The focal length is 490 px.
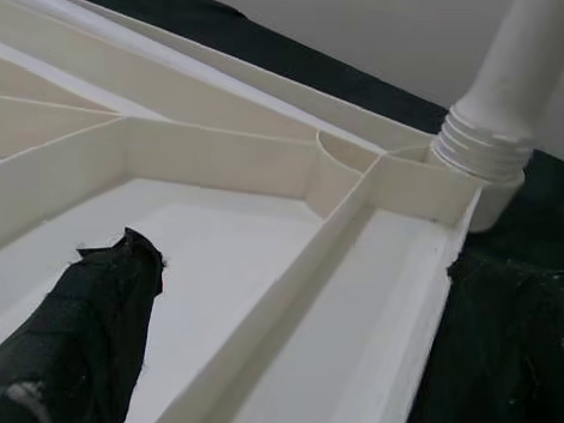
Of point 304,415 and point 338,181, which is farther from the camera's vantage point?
point 338,181

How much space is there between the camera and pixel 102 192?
0.263m

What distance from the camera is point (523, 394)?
7.9 centimetres

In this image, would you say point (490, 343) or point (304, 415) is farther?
point (304, 415)

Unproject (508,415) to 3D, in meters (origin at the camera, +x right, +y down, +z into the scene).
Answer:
(0.037, 0.033, 0.081)

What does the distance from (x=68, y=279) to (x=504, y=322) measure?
0.073 metres

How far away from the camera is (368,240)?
28.5 cm

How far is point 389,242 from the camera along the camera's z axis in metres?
0.289

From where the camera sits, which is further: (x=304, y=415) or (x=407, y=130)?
(x=407, y=130)

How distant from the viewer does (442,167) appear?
1.056 ft

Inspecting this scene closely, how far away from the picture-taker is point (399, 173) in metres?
0.312

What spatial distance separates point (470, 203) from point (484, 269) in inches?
9.23

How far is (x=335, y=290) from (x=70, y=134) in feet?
0.483

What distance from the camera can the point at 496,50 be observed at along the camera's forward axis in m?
0.309

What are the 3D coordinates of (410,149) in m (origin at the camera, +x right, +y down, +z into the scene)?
(0.085, -0.041, 0.327)

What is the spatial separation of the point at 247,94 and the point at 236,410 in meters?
0.216

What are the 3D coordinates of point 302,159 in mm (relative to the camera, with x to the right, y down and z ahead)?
(12, -31, 296)

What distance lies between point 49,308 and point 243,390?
116 millimetres

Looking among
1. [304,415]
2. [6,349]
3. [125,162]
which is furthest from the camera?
[125,162]

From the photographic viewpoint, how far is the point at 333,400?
178mm

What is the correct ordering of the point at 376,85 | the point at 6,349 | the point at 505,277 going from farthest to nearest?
the point at 376,85, the point at 505,277, the point at 6,349

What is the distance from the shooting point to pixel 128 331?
0.281 ft

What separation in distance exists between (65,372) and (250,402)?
11.8 cm
